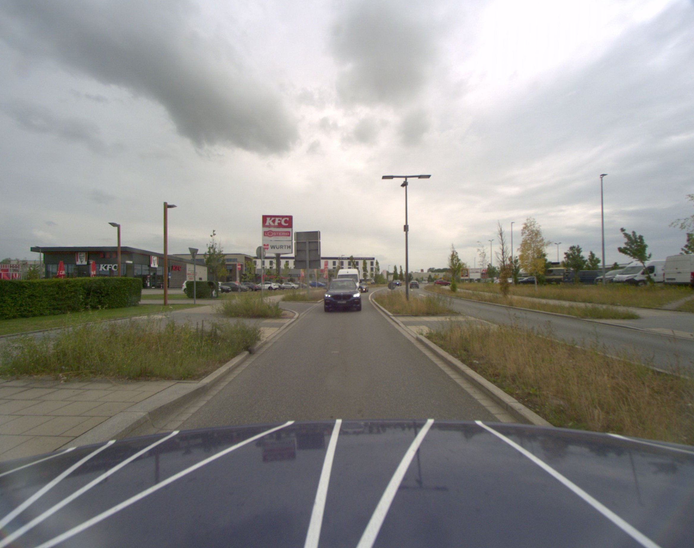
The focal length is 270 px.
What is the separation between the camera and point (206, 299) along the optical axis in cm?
2083

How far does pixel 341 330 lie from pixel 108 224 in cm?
2302

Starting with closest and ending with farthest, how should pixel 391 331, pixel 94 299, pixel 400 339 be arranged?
pixel 400 339, pixel 391 331, pixel 94 299

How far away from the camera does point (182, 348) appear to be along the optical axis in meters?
4.92

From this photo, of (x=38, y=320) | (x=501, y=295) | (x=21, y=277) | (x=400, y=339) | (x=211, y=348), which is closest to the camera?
(x=211, y=348)

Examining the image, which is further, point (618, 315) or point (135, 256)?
point (135, 256)

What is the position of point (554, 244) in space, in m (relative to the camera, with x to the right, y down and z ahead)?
(19.11, -2.73, 25.80)

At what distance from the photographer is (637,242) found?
21469 mm

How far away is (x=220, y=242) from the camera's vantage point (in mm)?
23675

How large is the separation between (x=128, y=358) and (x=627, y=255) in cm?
3061

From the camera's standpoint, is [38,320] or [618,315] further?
[618,315]

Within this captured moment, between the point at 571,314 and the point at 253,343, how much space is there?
1295 cm

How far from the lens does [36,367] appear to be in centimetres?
391

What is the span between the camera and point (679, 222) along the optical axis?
14.2m

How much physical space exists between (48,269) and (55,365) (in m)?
56.8

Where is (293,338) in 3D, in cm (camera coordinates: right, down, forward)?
(-157, 190, 786)

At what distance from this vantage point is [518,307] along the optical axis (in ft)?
49.1

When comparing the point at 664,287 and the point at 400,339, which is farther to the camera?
the point at 664,287

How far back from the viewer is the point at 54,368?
4.17m

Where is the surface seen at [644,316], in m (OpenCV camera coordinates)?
(12.96, 1.88, 12.20)

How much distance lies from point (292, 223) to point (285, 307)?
201 ft

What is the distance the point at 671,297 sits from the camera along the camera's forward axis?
17735mm

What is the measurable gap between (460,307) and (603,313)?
248 inches
